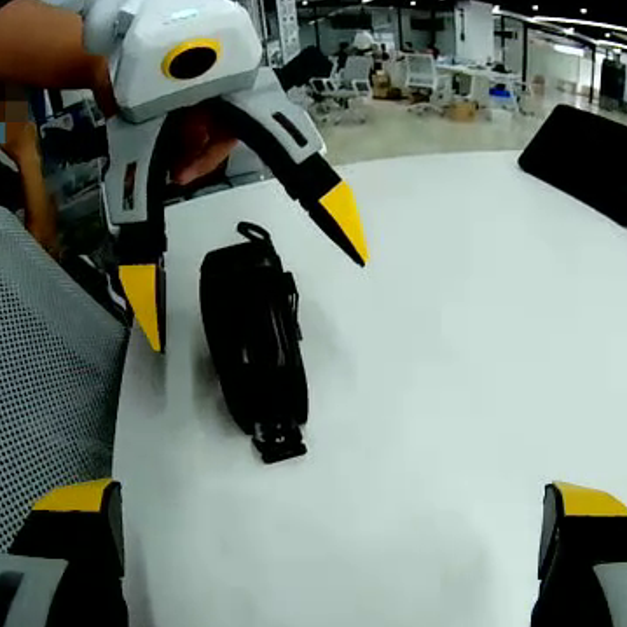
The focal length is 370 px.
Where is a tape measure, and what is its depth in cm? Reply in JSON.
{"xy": [248, 332], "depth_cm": 17.2}
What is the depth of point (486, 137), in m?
2.908
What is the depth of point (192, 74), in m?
0.129
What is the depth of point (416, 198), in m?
0.424
